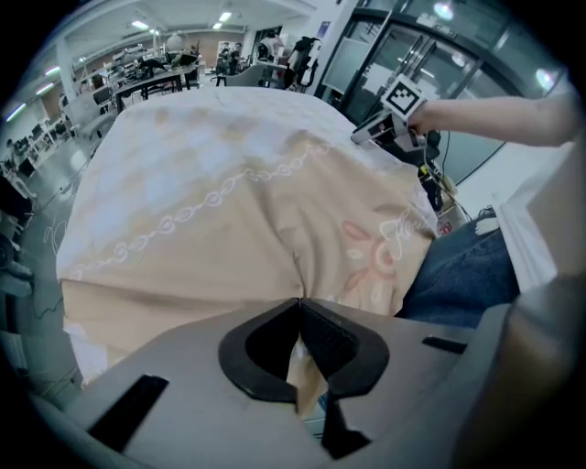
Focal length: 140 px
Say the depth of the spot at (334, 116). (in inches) 13.9 inches
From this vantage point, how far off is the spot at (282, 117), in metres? 0.255 metres
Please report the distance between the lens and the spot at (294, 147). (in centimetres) 22.1 centimetres
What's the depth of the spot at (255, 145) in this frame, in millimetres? 199 millimetres
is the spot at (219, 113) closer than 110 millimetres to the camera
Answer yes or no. no
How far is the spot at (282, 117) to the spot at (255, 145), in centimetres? 13.1 centimetres
